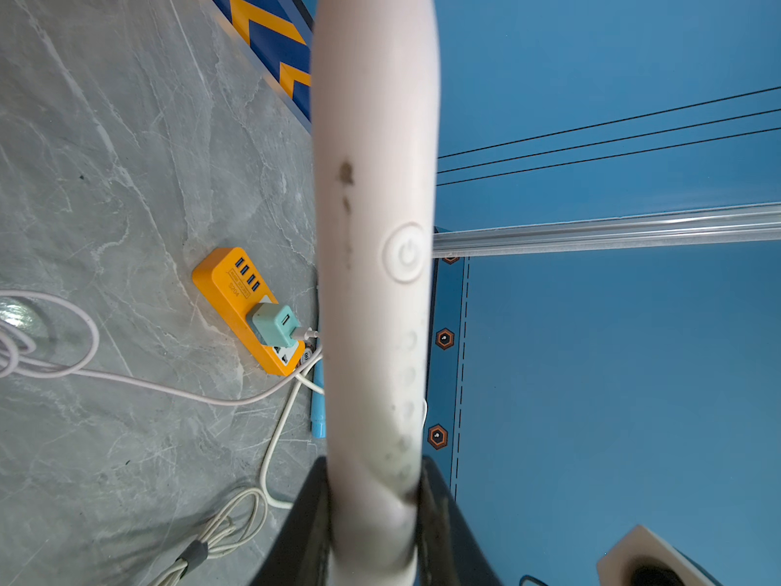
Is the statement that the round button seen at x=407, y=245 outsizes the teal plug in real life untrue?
Yes.

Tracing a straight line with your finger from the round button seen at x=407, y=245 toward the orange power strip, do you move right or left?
Left.

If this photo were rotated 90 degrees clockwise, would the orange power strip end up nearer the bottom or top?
Top.

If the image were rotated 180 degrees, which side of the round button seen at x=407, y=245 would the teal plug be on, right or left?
Right.

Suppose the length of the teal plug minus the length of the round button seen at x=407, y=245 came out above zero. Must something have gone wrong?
No.

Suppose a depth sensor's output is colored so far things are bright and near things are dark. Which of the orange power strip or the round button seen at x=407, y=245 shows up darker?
The round button.

